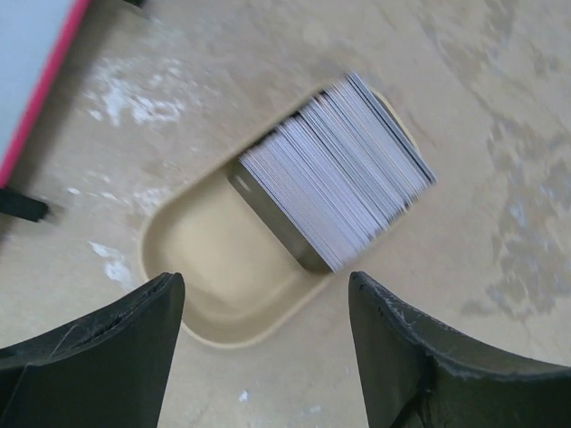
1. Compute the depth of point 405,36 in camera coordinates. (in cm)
Point 405,36 sits about 30.8 cm away.
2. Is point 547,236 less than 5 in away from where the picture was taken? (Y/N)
N
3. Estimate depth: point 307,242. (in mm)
Estimated at 229 mm.
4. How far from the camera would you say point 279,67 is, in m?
About 0.285 m.
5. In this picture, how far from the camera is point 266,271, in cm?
That's 27.8 cm.
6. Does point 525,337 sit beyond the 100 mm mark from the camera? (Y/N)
Y
